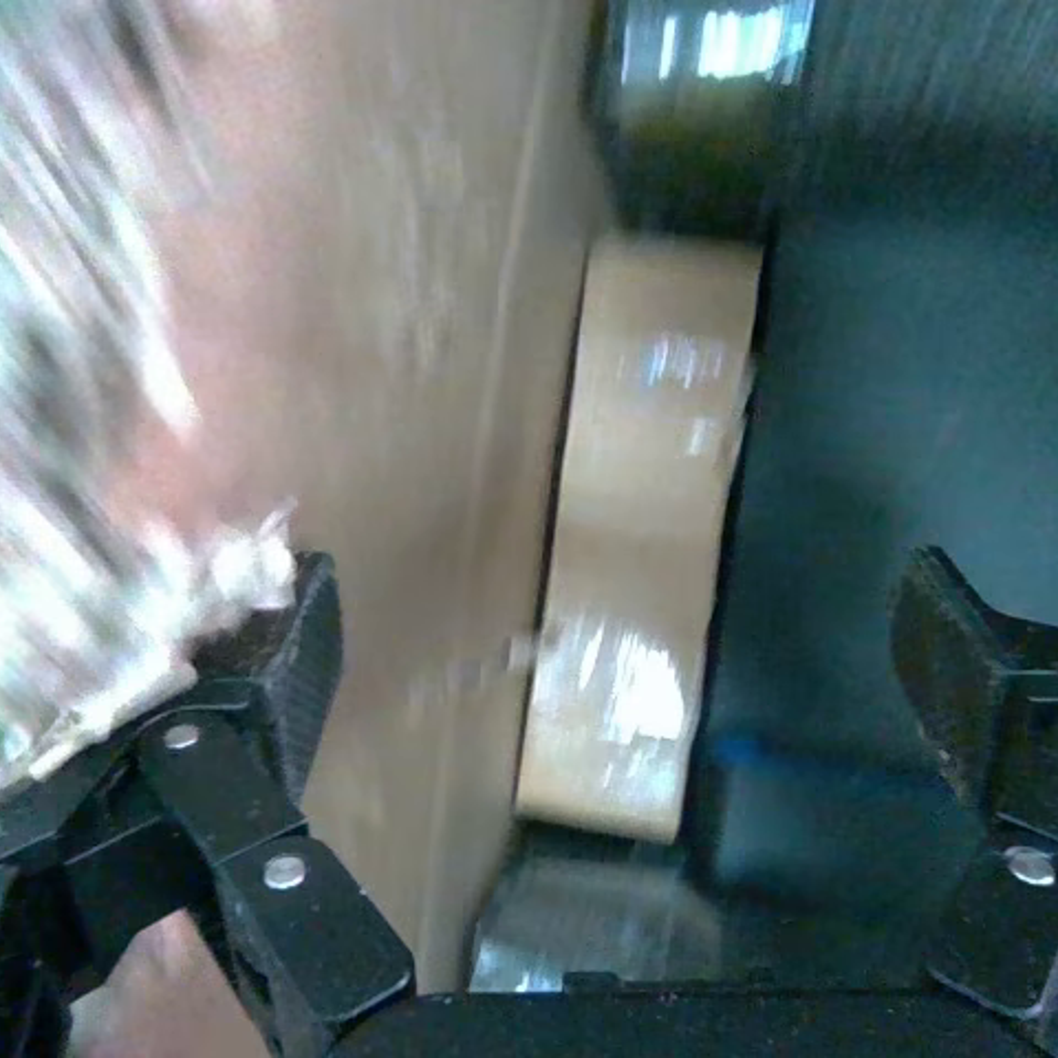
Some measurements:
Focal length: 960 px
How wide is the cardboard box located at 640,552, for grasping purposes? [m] 0.052 m
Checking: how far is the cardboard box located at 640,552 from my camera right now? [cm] 29.9 cm
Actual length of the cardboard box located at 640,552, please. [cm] 18.9 cm
